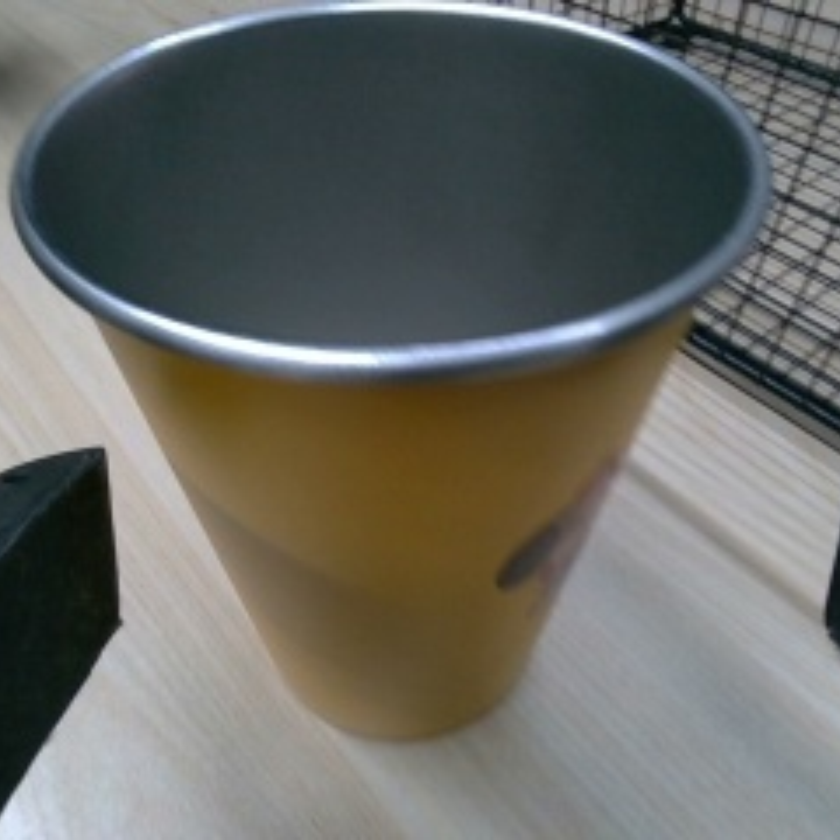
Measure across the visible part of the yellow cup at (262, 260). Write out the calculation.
Physical size ≈ 7.9 cm
Edges: (31, 137), (620, 453)
Size in pixels = sqrt((620 - 31)^2 + (453 - 137)^2) = 668 px
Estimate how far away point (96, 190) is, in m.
0.10
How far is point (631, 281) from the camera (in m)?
0.11
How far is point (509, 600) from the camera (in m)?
0.11
